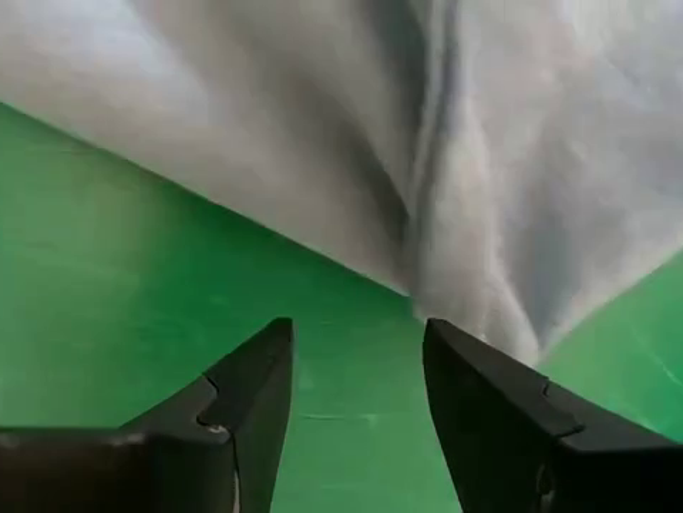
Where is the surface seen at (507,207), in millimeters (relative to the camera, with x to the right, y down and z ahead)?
(55, -17, 161)

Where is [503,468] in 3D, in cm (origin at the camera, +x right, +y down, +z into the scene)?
(2.4, 3.2, 7.0)

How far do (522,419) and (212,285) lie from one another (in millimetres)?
93

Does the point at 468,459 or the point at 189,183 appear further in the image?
the point at 189,183

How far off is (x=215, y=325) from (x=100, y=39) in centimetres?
8.3

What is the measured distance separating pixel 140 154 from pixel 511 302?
128mm

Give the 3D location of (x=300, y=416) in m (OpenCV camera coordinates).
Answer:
(-0.013, 0.051, 0.145)

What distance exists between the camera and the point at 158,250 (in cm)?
12.6

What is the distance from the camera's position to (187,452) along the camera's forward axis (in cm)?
4.3

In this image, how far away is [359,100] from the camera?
13.6 cm

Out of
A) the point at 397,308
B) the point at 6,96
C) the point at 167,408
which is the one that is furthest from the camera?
the point at 397,308

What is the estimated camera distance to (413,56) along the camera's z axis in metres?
0.135

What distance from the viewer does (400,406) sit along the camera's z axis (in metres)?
0.157

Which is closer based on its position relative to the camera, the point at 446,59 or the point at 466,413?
the point at 466,413

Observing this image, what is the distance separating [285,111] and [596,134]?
110 mm

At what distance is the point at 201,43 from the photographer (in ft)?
0.404

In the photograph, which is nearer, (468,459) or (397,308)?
(468,459)

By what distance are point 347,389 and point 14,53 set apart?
133 mm

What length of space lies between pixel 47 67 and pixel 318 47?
0.235ft

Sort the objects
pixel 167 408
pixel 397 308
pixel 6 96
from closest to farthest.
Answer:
pixel 167 408 < pixel 6 96 < pixel 397 308

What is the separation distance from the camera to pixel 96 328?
0.400ft

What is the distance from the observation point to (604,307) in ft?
0.603

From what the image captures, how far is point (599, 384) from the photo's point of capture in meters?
0.188
